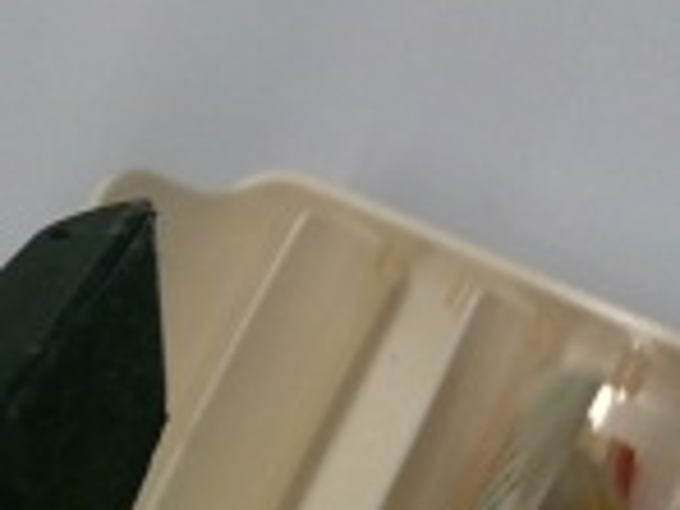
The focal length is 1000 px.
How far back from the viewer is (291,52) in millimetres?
337

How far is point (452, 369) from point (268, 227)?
0.243 feet

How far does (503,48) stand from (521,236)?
6.2cm

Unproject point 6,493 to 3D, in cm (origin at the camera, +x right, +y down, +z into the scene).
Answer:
(-2.3, 1.7, 7.1)

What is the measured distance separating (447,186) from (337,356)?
6.3 centimetres

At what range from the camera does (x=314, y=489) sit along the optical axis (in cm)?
28.9

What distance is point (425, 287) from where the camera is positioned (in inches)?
11.36

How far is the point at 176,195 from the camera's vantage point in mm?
254

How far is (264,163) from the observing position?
0.329 metres

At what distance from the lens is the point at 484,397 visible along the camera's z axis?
0.237 metres

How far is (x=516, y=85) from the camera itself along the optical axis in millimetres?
303

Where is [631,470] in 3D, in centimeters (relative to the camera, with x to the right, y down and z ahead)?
(7.5, 5.5, 25.5)

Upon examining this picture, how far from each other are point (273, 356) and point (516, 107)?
10.9 cm

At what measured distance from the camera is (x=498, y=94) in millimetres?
304

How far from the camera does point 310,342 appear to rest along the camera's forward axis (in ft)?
0.880

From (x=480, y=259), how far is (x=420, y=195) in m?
0.070

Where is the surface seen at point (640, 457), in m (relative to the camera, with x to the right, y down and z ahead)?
(0.078, 0.052, 0.255)
